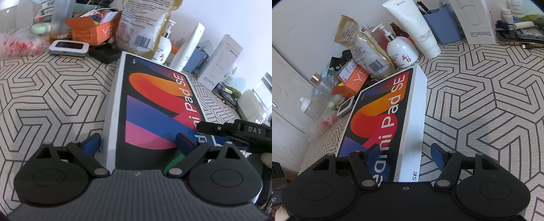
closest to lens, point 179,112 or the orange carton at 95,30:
Point 179,112.
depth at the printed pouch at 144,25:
27.8 centimetres.
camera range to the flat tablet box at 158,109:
18.0 centimetres.
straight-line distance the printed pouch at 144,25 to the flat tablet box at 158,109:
23.1 centimetres.
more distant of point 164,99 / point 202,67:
Point 202,67.
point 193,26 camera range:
38.3 centimetres.
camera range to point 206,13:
33.0 centimetres.
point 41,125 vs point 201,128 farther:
Point 201,128.
